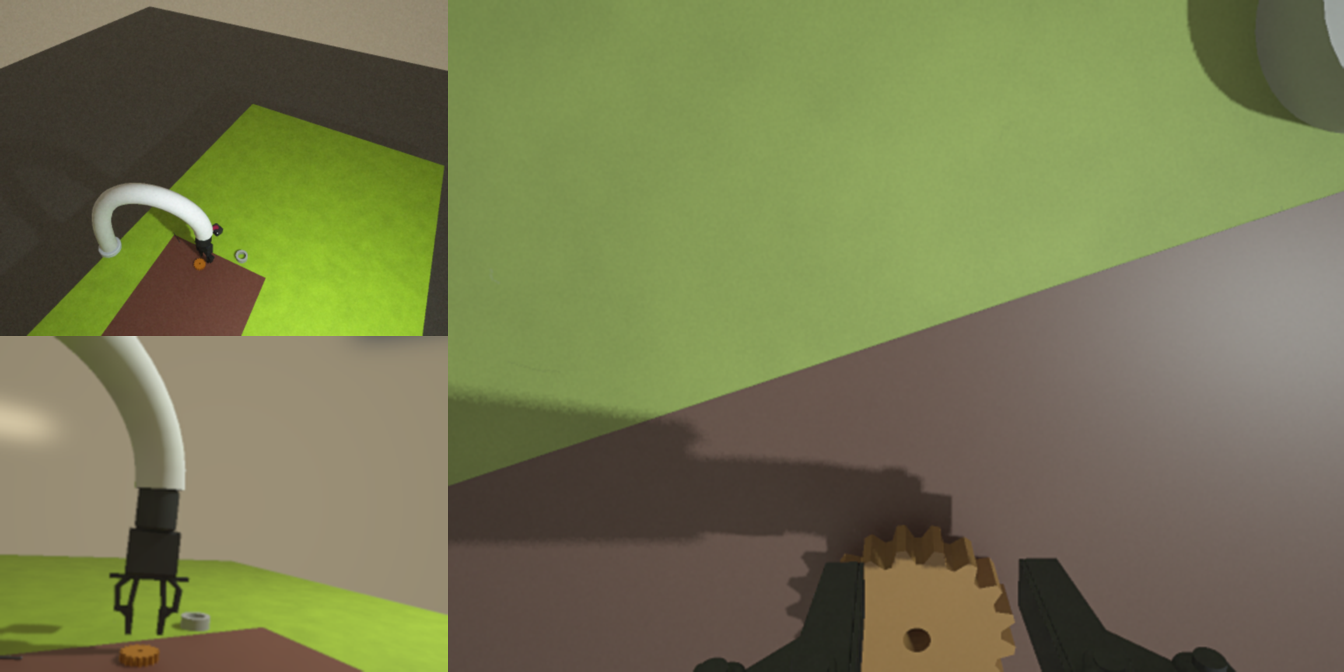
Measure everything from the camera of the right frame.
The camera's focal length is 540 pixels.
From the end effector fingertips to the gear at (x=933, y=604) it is 19 mm.
